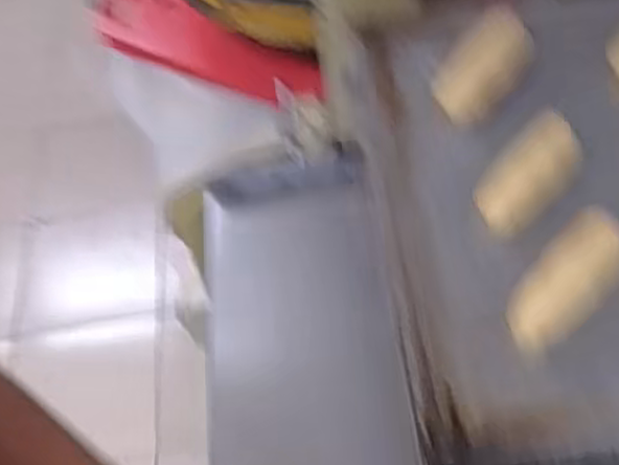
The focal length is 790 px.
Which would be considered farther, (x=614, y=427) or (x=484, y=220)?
(x=484, y=220)

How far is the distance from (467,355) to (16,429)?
0.23 meters

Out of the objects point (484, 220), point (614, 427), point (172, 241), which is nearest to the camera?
point (614, 427)

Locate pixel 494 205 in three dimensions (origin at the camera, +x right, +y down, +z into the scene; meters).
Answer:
(0.110, -0.016, 0.467)

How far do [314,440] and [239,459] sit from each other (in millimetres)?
84

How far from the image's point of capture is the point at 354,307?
28.77 inches

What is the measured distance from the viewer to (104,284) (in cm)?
197.2

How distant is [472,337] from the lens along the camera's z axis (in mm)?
428

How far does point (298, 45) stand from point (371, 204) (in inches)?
7.91

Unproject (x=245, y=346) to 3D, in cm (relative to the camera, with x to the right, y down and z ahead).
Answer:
(-6.4, 11.3, 78.7)

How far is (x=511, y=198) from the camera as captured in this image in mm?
469

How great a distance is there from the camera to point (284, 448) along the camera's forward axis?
0.78 metres

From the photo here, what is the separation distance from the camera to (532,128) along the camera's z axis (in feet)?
1.58

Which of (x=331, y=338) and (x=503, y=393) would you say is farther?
(x=331, y=338)

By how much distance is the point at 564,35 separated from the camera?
1.787 ft

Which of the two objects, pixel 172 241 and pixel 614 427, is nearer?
pixel 614 427

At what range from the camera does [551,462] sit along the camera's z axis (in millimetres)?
410

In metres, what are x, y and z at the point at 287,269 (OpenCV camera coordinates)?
(-0.021, 0.035, 0.747)

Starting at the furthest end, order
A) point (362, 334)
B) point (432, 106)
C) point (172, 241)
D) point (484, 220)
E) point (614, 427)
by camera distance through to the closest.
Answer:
point (172, 241) → point (362, 334) → point (432, 106) → point (484, 220) → point (614, 427)

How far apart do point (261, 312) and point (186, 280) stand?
3.454ft

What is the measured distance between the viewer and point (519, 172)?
0.47 meters

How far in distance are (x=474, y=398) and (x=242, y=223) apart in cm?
38.6

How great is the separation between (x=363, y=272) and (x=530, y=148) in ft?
0.90
